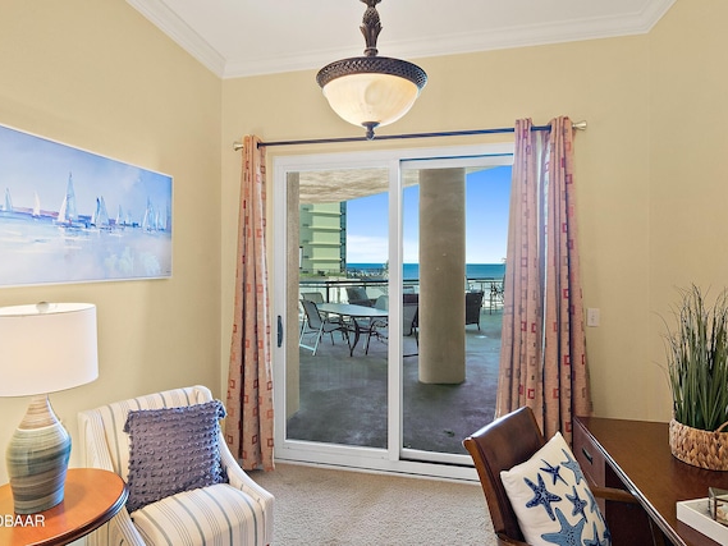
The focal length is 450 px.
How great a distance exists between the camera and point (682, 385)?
1822 millimetres

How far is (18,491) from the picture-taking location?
57.6 inches

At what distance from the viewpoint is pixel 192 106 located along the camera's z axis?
2.95m

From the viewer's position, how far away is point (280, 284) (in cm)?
336

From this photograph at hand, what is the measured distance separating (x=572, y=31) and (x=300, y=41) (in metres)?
1.68

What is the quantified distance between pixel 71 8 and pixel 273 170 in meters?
1.53

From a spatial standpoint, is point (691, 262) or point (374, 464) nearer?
point (691, 262)

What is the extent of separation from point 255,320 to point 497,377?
171cm

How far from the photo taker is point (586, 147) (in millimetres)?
2796

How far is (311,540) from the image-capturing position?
94.4 inches

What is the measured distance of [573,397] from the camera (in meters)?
2.70

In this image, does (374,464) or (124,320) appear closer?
(124,320)

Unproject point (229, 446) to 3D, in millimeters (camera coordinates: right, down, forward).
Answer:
(-932, 1204, 3110)

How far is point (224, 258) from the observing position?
10.9 feet

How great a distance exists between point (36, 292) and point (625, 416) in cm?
320

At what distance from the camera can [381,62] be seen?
152 centimetres

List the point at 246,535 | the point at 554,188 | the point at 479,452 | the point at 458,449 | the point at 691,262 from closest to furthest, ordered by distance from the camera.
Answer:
the point at 479,452
the point at 246,535
the point at 691,262
the point at 554,188
the point at 458,449

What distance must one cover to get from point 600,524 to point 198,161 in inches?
115

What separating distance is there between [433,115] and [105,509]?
2.70 m

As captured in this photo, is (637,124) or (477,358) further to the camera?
(477,358)

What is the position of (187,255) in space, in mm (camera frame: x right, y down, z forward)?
(-1151, -117, 2918)

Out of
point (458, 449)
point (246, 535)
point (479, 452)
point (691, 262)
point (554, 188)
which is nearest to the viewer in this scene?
point (479, 452)

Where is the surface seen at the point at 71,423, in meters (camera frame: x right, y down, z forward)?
(-1.36, 0.70, 2.06)
